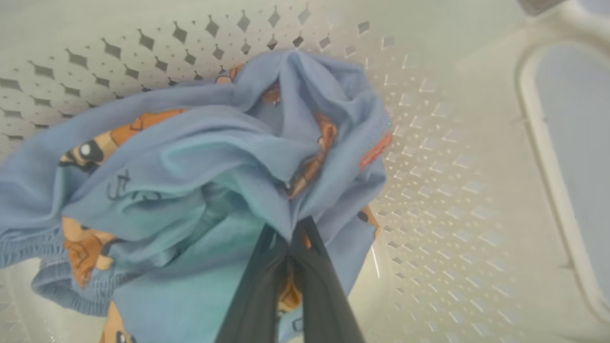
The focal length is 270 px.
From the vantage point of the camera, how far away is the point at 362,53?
0.137 metres

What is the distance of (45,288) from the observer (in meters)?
0.114

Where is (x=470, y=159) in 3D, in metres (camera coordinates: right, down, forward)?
(0.082, -0.006, 0.132)

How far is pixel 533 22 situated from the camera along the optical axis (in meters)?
0.089

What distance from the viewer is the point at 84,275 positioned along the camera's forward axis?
10.5cm

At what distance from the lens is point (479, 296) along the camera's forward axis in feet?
0.469

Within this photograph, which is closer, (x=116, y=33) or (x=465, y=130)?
(x=116, y=33)

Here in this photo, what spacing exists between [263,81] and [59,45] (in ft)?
0.249

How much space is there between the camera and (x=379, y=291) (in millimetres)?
198

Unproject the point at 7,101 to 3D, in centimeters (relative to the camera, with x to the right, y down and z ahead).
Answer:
(-11.9, -2.8, 9.7)

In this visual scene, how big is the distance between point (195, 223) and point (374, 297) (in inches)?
6.04

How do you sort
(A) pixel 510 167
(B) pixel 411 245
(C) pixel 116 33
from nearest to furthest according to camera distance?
1. (C) pixel 116 33
2. (A) pixel 510 167
3. (B) pixel 411 245

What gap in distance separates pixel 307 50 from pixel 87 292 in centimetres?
15.5

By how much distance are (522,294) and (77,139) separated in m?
0.215

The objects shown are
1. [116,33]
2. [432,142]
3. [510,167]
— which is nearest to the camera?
[116,33]

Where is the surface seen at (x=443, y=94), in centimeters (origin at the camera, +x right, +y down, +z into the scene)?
(6.6, -3.7, 12.8)

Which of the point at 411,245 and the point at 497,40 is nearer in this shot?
the point at 497,40

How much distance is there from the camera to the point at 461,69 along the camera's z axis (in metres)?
0.115

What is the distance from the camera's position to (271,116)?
12.5cm

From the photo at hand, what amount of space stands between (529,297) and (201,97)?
17.9 centimetres

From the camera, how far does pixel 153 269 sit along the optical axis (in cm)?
10.8

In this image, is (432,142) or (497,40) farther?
(432,142)
